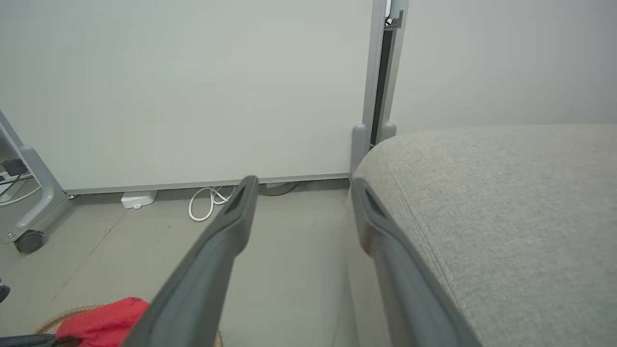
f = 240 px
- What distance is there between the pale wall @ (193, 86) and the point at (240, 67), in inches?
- 5.1 in
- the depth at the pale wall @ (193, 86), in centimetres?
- 57.8 cm
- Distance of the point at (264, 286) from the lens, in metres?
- 0.536 m
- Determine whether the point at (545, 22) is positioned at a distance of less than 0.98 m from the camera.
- yes
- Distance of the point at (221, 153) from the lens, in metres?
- 0.688 m
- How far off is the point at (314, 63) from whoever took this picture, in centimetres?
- 56.0 cm
